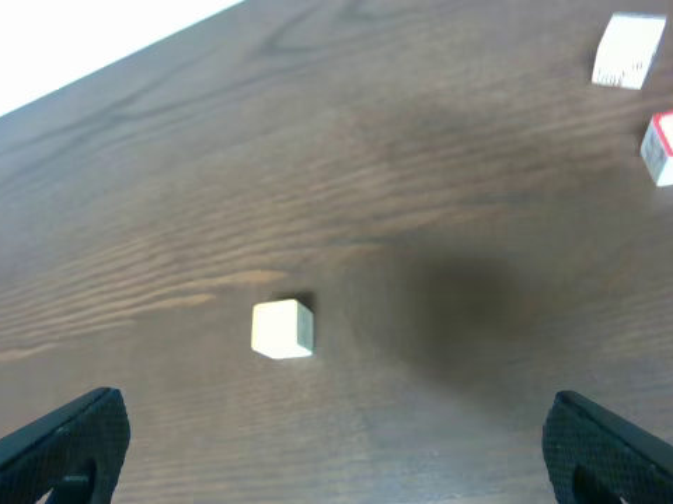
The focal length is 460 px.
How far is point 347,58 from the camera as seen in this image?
0.408 metres

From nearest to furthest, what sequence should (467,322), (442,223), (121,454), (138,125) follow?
(121,454), (467,322), (442,223), (138,125)

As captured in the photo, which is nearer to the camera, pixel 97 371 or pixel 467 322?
pixel 467 322

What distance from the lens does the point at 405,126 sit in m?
0.354

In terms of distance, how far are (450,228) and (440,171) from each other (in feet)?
0.155

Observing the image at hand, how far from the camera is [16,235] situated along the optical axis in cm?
46.5

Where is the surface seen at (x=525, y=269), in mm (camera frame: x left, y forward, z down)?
(-115, 279, 11)

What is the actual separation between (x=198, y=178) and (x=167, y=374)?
17.4 cm

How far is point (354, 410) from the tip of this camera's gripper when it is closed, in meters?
0.195

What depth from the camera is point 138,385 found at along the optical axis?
338 millimetres

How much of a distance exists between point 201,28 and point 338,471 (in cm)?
47.5

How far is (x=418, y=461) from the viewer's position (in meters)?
0.256

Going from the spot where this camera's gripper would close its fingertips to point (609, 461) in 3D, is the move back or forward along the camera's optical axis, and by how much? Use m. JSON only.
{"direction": "back", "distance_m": 0.021}

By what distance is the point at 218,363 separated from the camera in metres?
0.324

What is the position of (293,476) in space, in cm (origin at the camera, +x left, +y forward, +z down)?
(2.6, 27.4, 13.6)

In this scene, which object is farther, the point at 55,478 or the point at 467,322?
the point at 467,322

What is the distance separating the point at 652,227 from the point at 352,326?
0.618 feet

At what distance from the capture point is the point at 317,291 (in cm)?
32.1

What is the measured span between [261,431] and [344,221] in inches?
6.11

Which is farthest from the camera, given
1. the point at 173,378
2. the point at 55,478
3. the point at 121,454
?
the point at 173,378

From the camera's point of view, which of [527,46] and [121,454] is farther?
[527,46]

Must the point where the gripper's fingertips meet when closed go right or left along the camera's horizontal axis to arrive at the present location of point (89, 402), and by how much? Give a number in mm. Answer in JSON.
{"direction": "left", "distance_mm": 44}

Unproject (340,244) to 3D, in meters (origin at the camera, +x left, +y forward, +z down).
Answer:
(-0.002, 0.331, -0.006)

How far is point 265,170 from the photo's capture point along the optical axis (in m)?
0.385

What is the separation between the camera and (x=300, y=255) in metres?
0.338

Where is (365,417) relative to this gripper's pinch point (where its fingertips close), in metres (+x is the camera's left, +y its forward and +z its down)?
(-0.019, 0.180, 0.066)

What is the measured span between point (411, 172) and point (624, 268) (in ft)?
0.489
